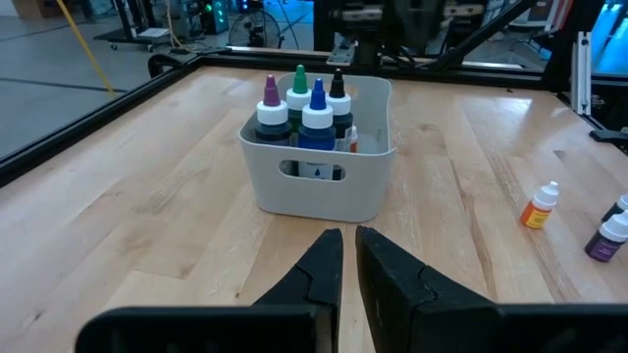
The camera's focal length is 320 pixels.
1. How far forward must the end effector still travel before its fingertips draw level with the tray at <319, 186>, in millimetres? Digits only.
170
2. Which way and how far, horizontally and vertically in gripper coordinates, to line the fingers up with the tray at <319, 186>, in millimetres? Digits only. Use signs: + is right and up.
(-8, -48)
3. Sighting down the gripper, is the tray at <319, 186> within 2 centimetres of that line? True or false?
false
